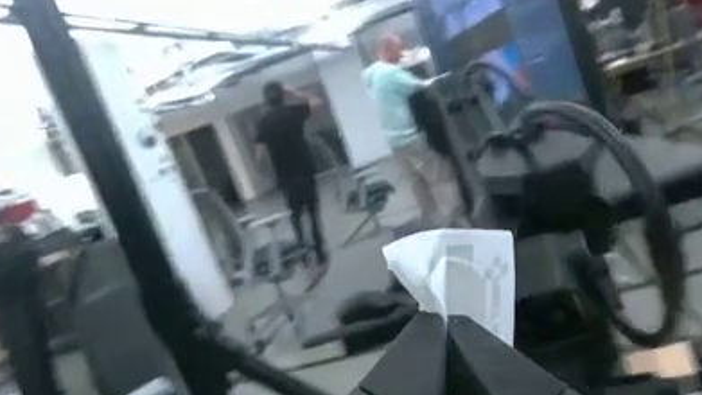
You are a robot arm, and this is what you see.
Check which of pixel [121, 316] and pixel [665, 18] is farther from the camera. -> pixel [665, 18]
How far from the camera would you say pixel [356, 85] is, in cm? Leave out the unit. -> 474
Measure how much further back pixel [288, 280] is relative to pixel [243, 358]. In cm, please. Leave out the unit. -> 340
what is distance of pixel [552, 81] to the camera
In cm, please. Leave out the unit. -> 81
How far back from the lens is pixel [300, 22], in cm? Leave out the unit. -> 468
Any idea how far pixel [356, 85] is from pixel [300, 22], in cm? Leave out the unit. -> 64
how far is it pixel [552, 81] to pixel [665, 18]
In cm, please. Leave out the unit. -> 481
